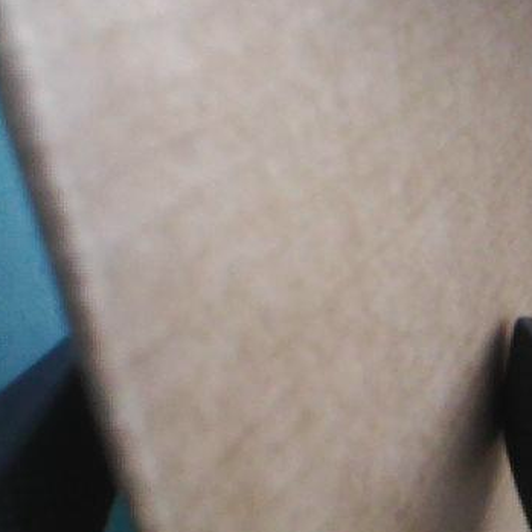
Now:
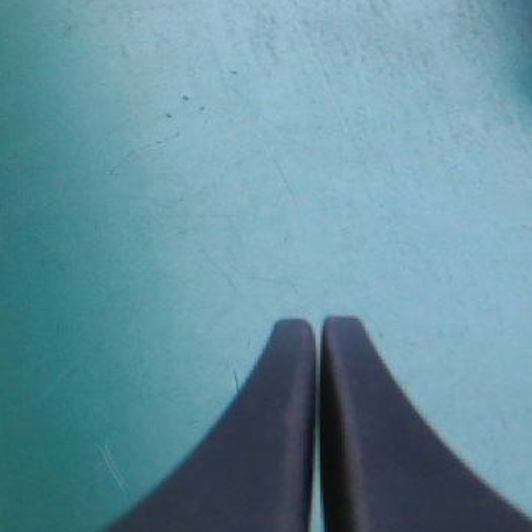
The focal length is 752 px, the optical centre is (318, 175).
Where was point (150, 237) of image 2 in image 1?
out of view
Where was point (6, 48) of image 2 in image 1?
out of view
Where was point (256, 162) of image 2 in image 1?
out of view
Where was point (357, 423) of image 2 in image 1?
on the gripper
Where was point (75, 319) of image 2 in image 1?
out of view
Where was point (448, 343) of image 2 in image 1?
out of view
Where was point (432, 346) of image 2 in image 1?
out of view
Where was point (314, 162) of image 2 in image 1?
out of view
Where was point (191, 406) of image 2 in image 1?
out of view
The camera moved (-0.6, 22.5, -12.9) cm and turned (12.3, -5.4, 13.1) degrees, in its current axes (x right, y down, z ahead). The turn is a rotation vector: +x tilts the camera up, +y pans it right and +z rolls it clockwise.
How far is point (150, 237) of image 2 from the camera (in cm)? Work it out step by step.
In image 1: out of view, so can't triangulate
Estimated depth ≈ 31.0 cm
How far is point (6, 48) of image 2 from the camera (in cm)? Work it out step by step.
In image 1: out of view, so can't triangulate
Estimated depth ≈ 36.0 cm
